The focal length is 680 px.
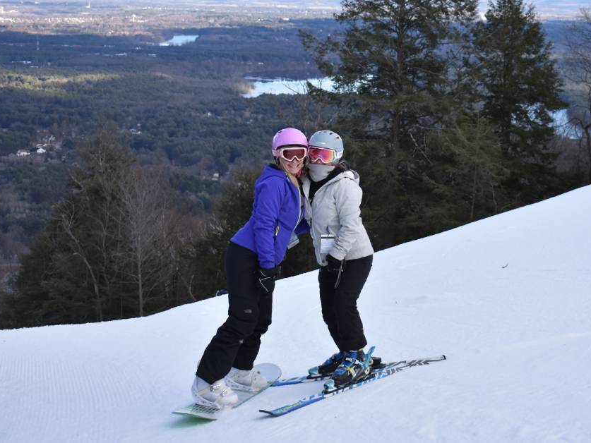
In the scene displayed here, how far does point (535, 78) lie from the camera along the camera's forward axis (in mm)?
28084

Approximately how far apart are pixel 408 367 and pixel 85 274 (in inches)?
940

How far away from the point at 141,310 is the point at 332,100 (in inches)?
418

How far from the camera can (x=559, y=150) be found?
31043mm

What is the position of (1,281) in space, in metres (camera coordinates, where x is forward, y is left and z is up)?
(39.63, 16.60, -3.42)

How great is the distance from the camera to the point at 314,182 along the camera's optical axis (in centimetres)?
451

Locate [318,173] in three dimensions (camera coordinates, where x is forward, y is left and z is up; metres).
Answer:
(4.44, -0.15, 0.31)

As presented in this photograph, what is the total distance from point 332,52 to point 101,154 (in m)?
11.1

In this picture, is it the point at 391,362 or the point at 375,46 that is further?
the point at 375,46

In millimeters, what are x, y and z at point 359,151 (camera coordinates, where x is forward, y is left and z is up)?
(24783, -2322, 2563)

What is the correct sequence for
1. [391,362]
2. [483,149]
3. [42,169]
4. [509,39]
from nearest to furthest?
[391,362] < [483,149] < [509,39] < [42,169]

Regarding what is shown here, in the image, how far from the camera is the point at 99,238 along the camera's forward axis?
88.5ft

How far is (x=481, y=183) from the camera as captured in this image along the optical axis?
77.0 ft

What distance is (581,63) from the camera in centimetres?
3150

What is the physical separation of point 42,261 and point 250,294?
92.6ft

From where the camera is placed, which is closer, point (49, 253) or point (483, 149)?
point (483, 149)

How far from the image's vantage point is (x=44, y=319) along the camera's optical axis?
2781cm

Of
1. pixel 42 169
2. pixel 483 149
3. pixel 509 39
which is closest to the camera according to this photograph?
pixel 483 149

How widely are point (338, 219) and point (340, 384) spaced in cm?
108

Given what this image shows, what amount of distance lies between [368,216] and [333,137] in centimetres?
1996

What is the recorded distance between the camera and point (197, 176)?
6096 cm

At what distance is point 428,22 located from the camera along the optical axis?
83.4 ft

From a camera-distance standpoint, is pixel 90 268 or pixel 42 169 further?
pixel 42 169
